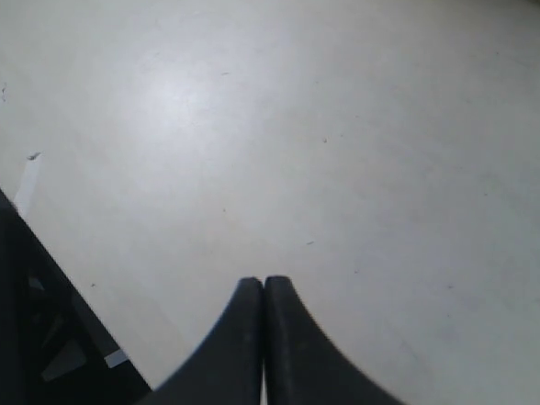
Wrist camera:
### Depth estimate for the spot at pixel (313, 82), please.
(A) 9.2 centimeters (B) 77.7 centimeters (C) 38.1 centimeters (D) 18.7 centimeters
C

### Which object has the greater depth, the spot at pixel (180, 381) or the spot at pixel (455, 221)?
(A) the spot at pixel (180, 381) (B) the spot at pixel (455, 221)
B

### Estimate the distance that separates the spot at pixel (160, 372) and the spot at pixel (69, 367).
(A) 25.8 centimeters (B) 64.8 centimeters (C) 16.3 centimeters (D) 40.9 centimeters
A

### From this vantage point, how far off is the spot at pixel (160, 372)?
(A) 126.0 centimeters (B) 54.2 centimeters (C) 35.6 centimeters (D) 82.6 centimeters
C

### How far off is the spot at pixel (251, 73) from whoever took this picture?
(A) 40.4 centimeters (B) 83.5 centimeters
A

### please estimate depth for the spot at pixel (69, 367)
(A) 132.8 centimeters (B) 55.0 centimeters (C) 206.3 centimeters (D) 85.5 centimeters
B

